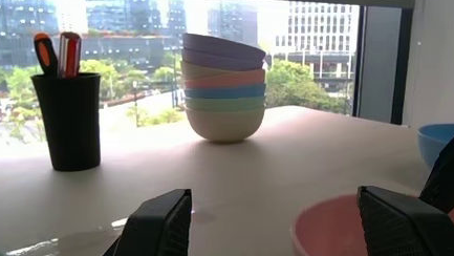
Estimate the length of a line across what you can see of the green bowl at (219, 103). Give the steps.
Actual size ≈ 11.9 cm
Endpoints: (186, 104), (263, 103)
Apparent size = √((263 - 186)² + (104 - 103)²) = 77 px
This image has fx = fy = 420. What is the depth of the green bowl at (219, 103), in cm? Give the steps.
Depth = focal length · actual size / apparent size = 420 · 11.9 / 77 = 64.9 cm
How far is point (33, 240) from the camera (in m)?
0.358
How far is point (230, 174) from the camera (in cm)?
53.5
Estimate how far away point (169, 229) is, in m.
0.078
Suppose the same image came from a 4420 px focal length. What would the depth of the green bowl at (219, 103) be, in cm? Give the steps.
Depth = focal length · actual size / apparent size = 4420 · 11.9 / 77 = 683.1 cm
